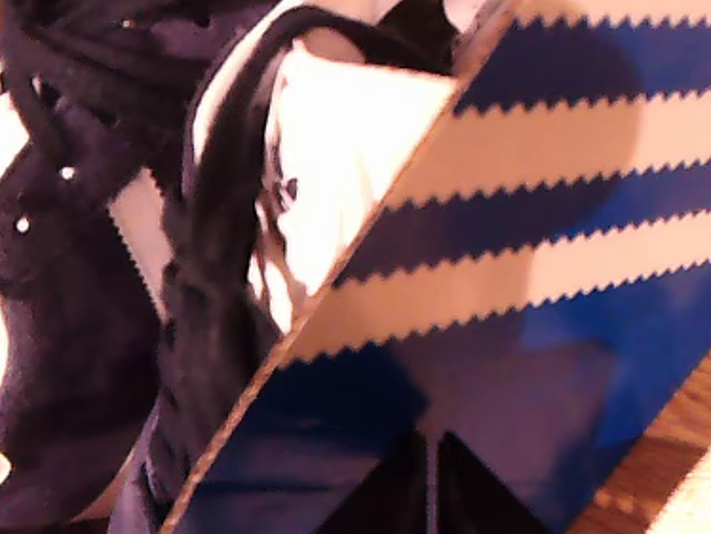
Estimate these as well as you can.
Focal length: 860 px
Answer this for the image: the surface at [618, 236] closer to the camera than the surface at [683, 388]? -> Yes.
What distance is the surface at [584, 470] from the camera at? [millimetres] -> ~176 millimetres.
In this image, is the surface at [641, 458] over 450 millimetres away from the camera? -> No.
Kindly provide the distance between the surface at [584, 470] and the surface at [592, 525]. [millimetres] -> ~22 millimetres.
